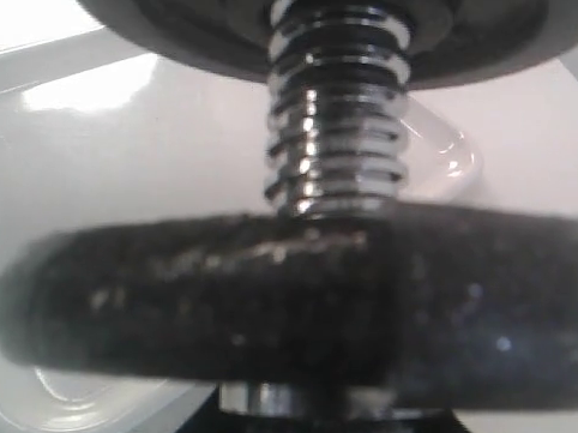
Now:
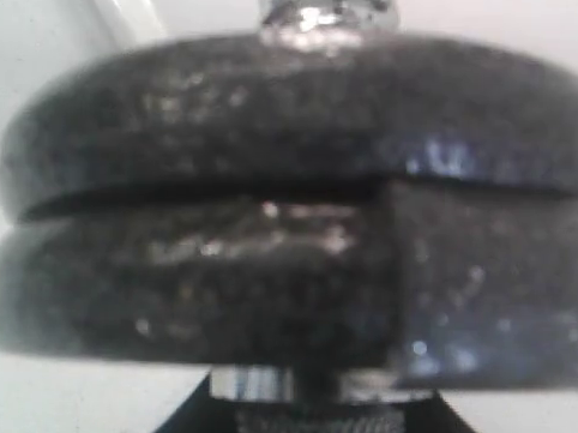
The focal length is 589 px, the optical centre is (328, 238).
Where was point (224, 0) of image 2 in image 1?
[9, 196]
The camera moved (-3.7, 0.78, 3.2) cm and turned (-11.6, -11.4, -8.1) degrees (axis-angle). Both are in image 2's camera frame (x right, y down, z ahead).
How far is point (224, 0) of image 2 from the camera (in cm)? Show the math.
Match in image 1: (9, 196)
Lens distortion: small
With the camera's turn undone = (9, 196) rotated by (11.6, 11.4, 8.1) degrees = (155, 46)
Parallax in x = 155 - 224 = -69 px
Pixels from centre = 155 - 328 = -173 px
Depth = (focal length * move right - pixels from centre * move ahead) / parallax = (589 * (-3.7) - (-173) * 3.2) / (-69) = (-2179.3 - (-553.6)) / (-69) = -1625.7 / (-69) = 23.6 cm
